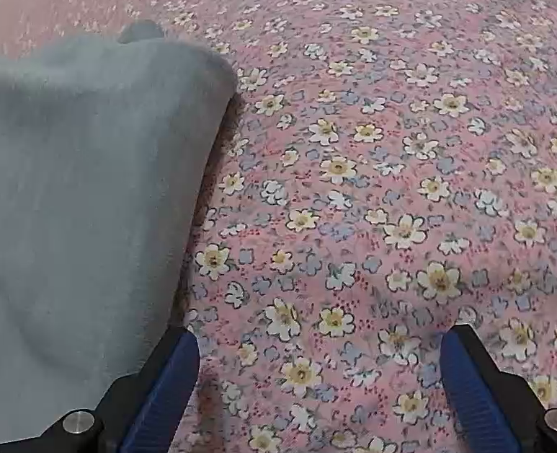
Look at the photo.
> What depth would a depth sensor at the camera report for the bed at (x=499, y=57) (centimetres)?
approx. 13.7cm
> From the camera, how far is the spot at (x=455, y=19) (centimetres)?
approx. 15.2cm
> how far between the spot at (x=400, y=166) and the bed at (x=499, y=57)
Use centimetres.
approx. 6.1cm
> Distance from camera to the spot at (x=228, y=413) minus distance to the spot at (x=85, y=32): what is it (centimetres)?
approx. -12.2cm
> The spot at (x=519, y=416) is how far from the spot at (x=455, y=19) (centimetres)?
approx. 14.7cm
